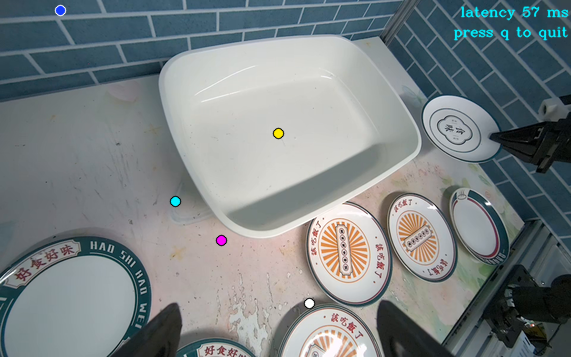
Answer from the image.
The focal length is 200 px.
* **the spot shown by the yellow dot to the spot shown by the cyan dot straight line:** 239 millimetres.
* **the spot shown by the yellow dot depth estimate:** 433 millimetres.
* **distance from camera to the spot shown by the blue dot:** 289 millimetres.
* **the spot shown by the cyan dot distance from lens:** 337 millimetres.
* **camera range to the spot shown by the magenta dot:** 335 millimetres.
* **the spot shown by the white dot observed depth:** 343 millimetres.
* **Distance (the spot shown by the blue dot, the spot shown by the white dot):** 560 millimetres.
